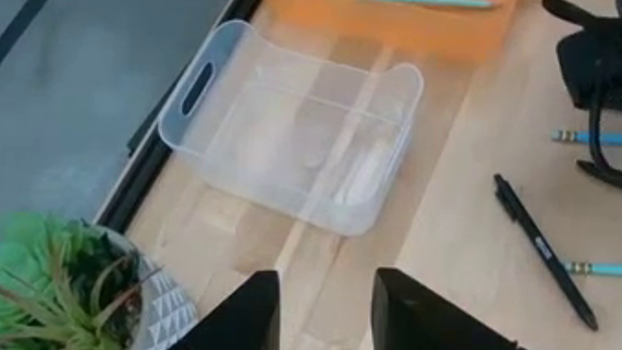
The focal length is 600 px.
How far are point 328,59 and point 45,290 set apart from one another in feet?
1.200

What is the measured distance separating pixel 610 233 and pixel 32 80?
171.6cm

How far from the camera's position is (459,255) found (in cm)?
49.9

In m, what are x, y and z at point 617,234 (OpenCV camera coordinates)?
(0.244, 0.048, 0.490)

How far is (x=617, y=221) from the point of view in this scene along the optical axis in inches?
19.49

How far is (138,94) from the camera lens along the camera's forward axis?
1684 millimetres

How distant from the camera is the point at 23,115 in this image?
5.620ft

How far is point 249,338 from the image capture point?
0.245 feet

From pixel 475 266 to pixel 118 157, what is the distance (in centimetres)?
129.4

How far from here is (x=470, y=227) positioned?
1.669 feet

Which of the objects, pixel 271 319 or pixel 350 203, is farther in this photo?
pixel 350 203

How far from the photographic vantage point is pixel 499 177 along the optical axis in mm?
519

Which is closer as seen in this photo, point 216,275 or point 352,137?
point 216,275

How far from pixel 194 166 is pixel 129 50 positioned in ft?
4.451

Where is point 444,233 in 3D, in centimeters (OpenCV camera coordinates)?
(11.1, 4.9, 51.0)

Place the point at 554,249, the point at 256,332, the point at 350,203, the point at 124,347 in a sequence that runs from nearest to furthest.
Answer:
the point at 256,332, the point at 124,347, the point at 554,249, the point at 350,203

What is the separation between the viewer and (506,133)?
21.46 inches

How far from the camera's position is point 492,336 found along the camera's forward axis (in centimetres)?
7.8

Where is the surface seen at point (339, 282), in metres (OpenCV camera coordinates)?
(0.023, 0.091, 0.500)

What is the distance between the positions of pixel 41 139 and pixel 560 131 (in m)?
1.503

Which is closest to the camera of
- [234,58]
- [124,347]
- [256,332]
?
[256,332]

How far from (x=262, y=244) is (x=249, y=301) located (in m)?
0.440

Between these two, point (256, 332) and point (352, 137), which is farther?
point (352, 137)
